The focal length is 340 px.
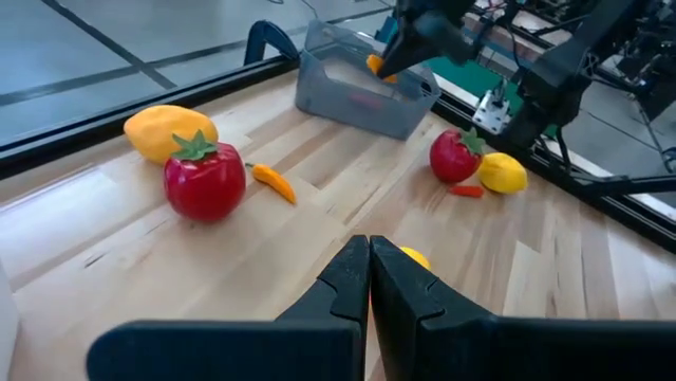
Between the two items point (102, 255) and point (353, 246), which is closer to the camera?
point (353, 246)

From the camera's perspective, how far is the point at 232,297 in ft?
0.86

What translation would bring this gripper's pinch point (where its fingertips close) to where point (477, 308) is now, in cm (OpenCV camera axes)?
(1.5, 0.2, -4.8)

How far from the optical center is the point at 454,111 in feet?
1.95

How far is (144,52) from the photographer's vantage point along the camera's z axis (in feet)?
6.56

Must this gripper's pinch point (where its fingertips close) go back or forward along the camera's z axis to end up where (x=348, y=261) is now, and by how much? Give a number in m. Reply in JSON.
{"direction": "back", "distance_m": 0.027}

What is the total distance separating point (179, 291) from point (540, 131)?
559 mm

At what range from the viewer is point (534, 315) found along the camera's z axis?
13.73 inches

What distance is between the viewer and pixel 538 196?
519 millimetres

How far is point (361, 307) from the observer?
62 millimetres

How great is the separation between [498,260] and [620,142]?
394.0 cm

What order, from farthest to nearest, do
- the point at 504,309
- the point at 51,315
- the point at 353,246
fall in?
the point at 504,309, the point at 51,315, the point at 353,246

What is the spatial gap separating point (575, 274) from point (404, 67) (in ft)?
1.07

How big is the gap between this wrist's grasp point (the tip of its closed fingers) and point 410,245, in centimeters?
26.3

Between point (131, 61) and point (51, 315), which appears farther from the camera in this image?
point (131, 61)

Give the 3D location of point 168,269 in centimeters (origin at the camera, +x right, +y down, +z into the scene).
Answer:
(-13.1, 5.8, 26.0)

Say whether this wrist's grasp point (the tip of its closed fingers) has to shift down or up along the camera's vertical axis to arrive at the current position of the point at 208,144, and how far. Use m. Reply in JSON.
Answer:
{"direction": "up", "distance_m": 0.059}

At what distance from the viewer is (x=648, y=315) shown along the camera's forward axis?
40.3 cm

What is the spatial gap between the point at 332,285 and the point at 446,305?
23mm

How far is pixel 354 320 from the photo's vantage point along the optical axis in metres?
0.06

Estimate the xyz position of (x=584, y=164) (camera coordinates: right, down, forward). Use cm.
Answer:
(48.1, -5.6, 66.6)

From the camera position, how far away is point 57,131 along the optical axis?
0.965 ft

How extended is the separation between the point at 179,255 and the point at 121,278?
4.1 cm

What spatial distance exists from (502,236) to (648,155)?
403.3 centimetres

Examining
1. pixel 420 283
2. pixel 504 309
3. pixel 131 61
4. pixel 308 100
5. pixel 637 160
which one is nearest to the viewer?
pixel 420 283

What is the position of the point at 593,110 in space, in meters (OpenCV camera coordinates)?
(2.707, -0.883, 3.622)
